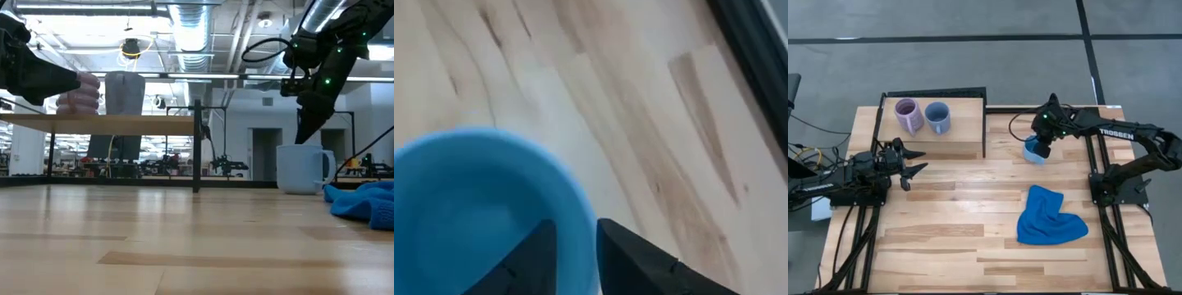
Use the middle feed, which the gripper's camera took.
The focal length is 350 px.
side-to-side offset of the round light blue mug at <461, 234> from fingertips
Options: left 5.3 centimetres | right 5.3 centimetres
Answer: left 5.3 centimetres
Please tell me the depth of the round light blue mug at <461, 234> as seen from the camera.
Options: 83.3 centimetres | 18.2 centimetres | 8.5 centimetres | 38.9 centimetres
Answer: 18.2 centimetres
